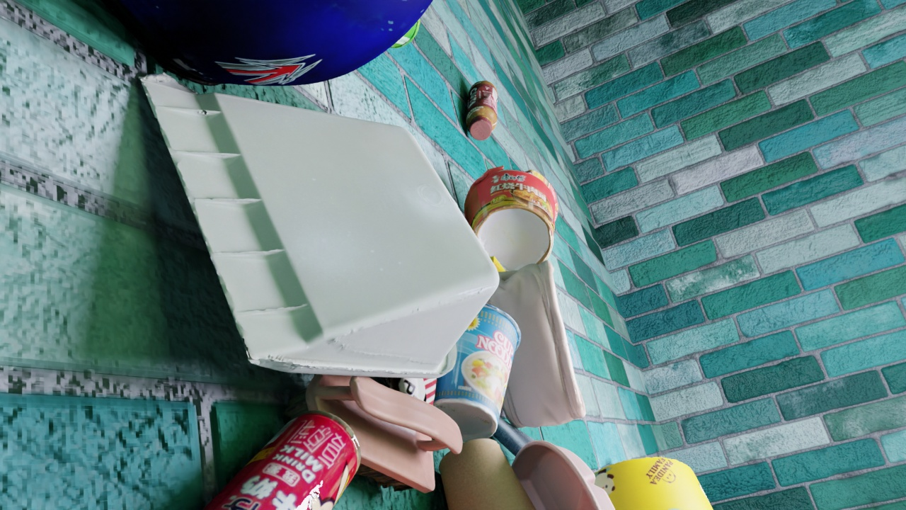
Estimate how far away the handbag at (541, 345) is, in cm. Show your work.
Opposite edges: (510, 271), (547, 426)
True size: about 20.7 cm
Size in pixels = sqrt((547 - 510)^2 + (426 - 271)^2) = 159 px
Focal length: about 650 px
Distance = focal length * true size / size in pixels = 650 * 20.7 / 159 = 84.6 cm
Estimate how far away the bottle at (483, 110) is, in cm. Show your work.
Opposite edges: (482, 80), (482, 140)
True size: about 11.2 cm
Size in pixels = 140 - 80 = 60 px
Distance = focal length * true size / size in pixels = 650 * 11.2 / 60 = 121.3 cm
